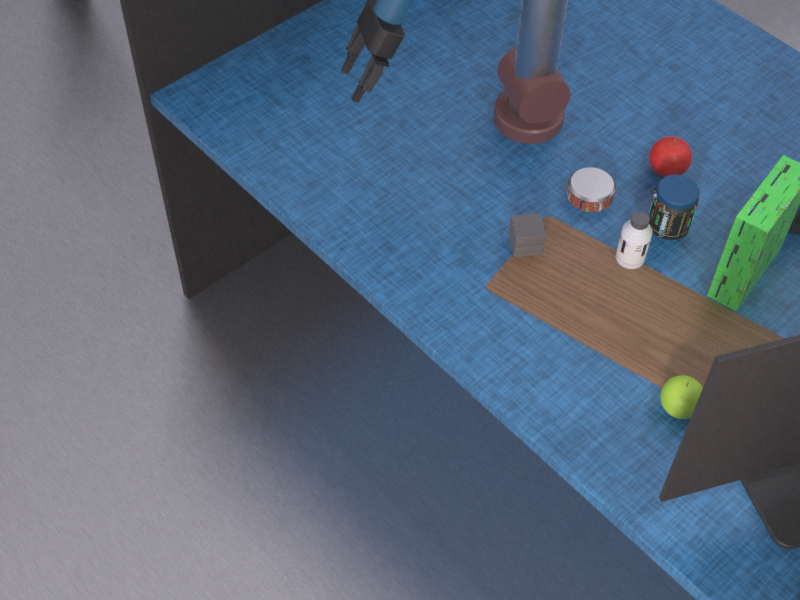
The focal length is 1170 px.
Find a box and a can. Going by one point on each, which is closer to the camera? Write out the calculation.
Box: at (757, 234), depth: about 182.4 cm
Can: at (591, 189), depth: about 208.7 cm
Depths: 182.4 < 208.7
Answer: box
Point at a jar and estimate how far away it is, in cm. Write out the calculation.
Position in the image: (673, 207)
Opposite edges: (664, 238), (682, 176)
Apparent span = sqrt((682 - 664)^2 + (238 - 176)^2) = 65 px
True span: about 11.2 cm
Depth = focal length * true span / apparent span = 1170 * 11.2 / 65 = 201.6 cm
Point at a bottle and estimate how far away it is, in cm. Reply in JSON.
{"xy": [634, 241], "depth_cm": 196.5}
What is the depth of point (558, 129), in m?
2.204
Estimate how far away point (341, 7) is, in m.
2.436
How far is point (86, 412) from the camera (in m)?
2.586
